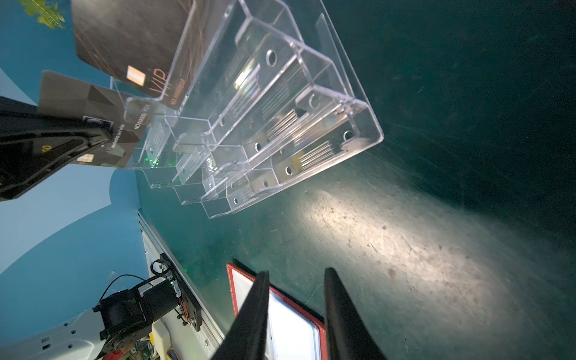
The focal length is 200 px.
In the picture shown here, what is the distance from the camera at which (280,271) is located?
0.692 ft

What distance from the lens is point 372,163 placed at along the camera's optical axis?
127 mm

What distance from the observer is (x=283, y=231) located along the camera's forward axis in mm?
195

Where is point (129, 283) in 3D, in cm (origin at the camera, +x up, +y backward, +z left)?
(-34.7, -68.5, 53.5)

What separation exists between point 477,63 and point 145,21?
16.3 cm

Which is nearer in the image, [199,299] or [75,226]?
[199,299]

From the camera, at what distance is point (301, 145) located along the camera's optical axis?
0.16 metres

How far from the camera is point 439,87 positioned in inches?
3.88

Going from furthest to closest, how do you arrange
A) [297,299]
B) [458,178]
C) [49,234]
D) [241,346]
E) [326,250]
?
[49,234]
[297,299]
[326,250]
[458,178]
[241,346]

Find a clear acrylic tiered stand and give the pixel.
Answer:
(280, 109)

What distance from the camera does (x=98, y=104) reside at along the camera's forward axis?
0.14m

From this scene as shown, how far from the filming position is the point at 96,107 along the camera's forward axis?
142 millimetres

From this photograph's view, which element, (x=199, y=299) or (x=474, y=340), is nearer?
(x=474, y=340)

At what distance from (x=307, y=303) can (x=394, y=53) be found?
0.20 meters

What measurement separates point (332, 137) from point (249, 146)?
8.4 cm

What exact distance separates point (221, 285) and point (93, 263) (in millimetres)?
550

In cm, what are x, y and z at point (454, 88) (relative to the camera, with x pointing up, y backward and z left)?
(3.7, -9.5, -7.9)

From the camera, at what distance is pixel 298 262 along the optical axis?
190 millimetres
